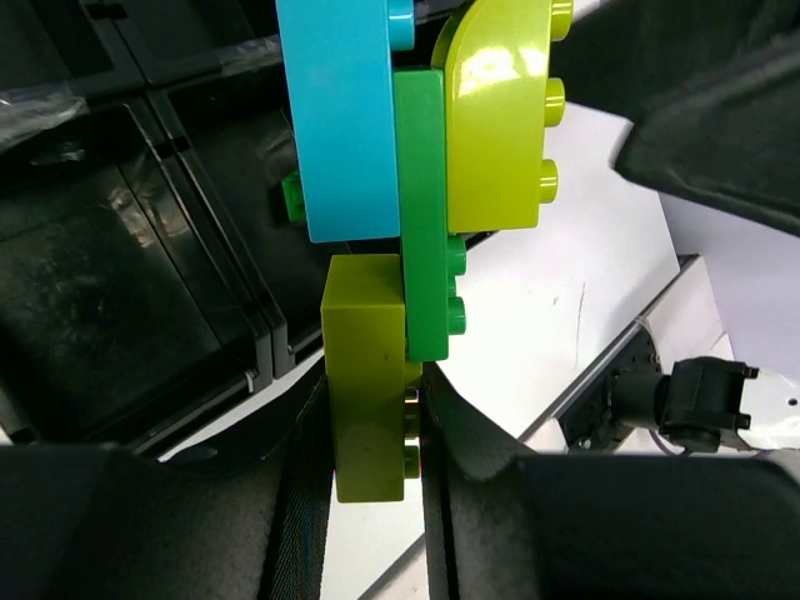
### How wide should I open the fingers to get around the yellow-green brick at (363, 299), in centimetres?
1.9 cm.

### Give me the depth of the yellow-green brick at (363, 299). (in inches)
4.4 in.

